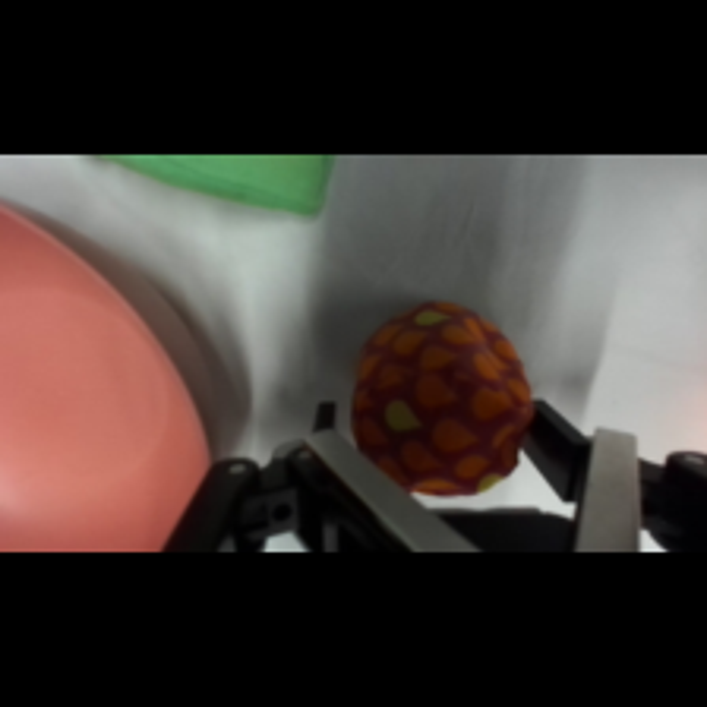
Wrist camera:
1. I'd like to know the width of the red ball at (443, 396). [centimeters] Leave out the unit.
5.8
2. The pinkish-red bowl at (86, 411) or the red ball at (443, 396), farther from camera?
pinkish-red bowl
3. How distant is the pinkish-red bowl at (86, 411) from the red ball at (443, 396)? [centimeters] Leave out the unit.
15.8
